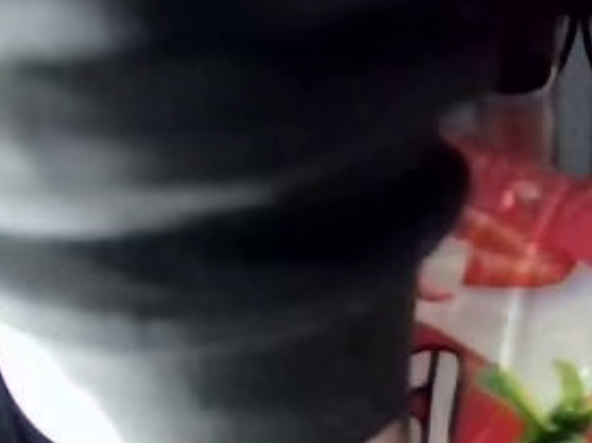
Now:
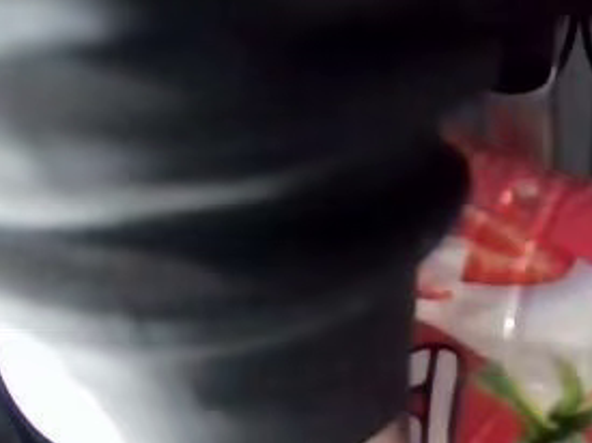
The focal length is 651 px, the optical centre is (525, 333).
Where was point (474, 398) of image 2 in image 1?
moved
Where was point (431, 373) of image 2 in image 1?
moved
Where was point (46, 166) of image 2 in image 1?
on the gripper
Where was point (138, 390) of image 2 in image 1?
on the gripper
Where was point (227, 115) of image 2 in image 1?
on the gripper
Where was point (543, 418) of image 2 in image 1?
moved
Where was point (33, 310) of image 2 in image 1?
on the gripper
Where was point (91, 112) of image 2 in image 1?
on the gripper
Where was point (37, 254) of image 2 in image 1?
on the gripper
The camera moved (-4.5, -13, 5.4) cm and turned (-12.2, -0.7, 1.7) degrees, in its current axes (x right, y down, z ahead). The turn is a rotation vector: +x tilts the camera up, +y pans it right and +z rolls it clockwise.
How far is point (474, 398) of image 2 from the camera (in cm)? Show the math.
In image 1: it moved, so can't triangulate
Estimated depth ≈ 9.4 cm
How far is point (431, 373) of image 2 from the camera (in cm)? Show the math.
In image 1: it moved, so can't triangulate
Estimated depth ≈ 9.5 cm
